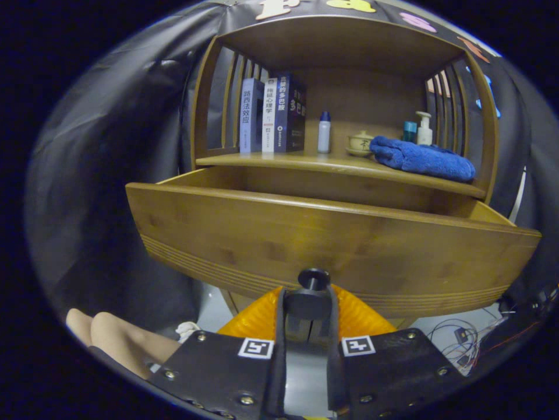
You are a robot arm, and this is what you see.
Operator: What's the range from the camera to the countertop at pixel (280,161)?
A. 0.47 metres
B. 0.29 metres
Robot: B. 0.29 metres
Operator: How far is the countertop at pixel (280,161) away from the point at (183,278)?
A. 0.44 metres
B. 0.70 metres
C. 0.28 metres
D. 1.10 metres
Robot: B. 0.70 metres
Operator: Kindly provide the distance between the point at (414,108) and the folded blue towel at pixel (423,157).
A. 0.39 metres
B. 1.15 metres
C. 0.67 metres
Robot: A. 0.39 metres
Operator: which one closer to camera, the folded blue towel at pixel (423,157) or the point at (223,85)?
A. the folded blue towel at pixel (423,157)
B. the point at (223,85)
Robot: A. the folded blue towel at pixel (423,157)
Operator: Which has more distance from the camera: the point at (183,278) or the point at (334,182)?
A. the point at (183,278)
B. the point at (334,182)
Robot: A. the point at (183,278)
